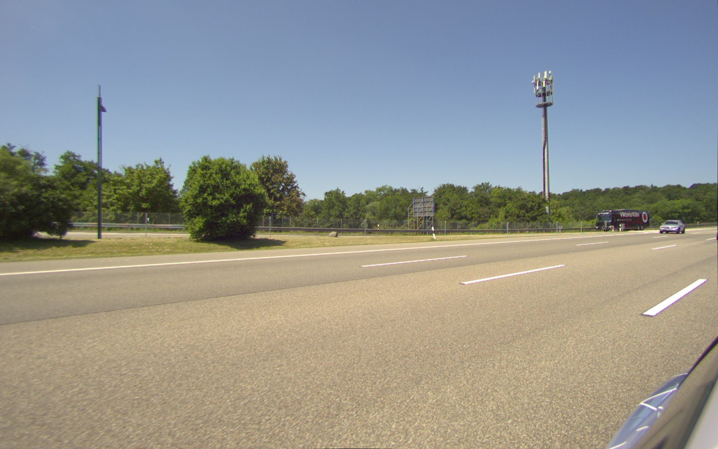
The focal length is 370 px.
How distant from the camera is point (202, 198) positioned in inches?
873

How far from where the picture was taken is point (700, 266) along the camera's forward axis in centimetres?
1237

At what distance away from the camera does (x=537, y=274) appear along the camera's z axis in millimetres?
10042

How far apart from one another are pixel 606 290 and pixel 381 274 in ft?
16.7

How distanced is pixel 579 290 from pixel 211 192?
20.9 meters

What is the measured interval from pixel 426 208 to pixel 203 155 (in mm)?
34120

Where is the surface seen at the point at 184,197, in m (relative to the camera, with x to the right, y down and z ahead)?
(-10.82, -1.37, 23.64)

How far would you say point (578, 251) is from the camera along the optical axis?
17863mm

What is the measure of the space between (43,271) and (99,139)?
54.5ft

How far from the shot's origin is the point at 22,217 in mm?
17194

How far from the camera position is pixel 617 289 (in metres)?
8.18

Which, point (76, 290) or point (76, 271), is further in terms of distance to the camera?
point (76, 271)

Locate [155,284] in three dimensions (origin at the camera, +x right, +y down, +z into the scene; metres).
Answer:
(-4.41, 1.37, 8.22)

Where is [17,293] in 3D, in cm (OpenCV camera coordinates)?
(-641, 133, 706)

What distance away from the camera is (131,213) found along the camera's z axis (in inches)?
1544

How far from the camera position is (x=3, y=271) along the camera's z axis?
32.1 feet

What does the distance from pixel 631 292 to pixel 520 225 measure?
58604mm

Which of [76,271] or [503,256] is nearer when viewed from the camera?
[76,271]

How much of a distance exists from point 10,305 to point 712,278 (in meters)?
15.5

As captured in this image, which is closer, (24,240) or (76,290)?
(76,290)

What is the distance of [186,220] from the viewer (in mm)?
23798

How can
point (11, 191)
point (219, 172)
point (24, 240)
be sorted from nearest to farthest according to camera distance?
1. point (11, 191)
2. point (24, 240)
3. point (219, 172)

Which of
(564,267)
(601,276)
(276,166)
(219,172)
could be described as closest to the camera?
(601,276)
